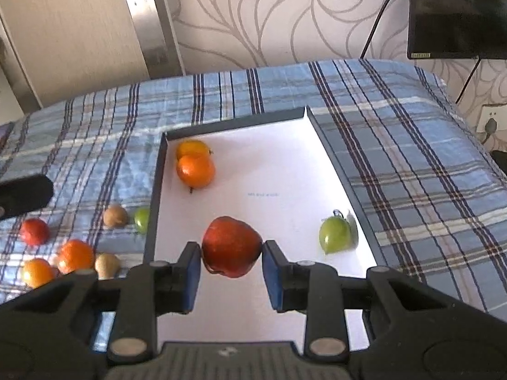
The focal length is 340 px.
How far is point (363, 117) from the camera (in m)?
0.42
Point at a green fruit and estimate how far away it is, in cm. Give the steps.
Location: (336, 237)
Opposite edges: (319, 239), (351, 228)
Apparent span = √((351 - 319)² + (239 - 228)²) = 34 px
Actual span ≈ 2.7 cm
Depth = focal length × actual span / apparent span = 340 × 2.7 / 34 = 27.0 cm
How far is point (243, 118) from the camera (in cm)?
39.1
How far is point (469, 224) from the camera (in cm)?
26.1
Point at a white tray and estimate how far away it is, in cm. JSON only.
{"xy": [278, 181], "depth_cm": 35.1}
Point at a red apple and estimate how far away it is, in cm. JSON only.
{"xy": [232, 245], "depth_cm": 13.6}
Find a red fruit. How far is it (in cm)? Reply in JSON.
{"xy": [34, 231], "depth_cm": 32.8}
